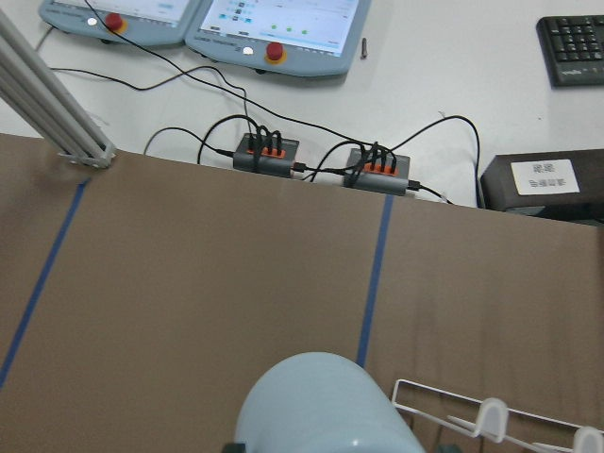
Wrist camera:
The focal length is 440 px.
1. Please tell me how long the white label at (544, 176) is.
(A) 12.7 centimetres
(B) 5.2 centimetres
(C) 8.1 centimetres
C
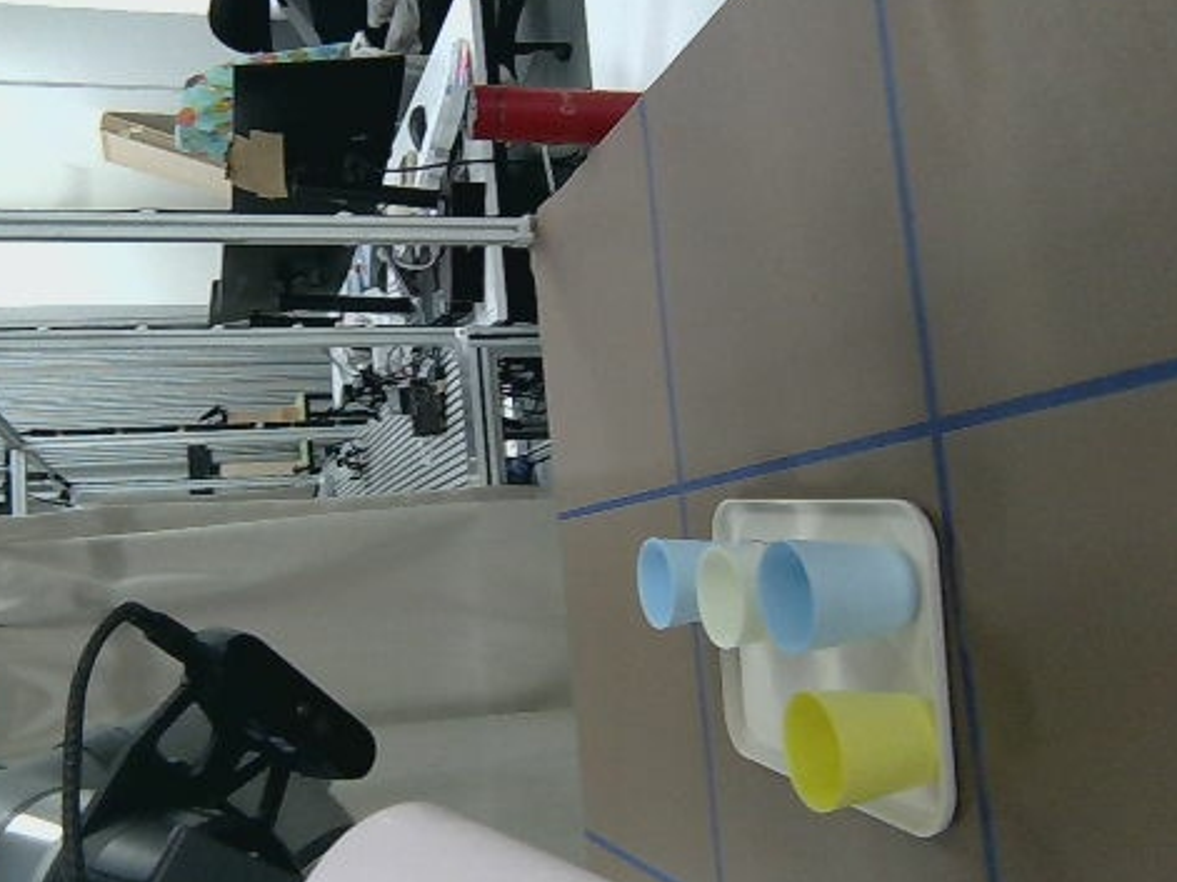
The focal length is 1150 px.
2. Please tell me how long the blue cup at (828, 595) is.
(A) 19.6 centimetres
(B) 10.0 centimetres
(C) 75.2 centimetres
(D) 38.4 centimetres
B
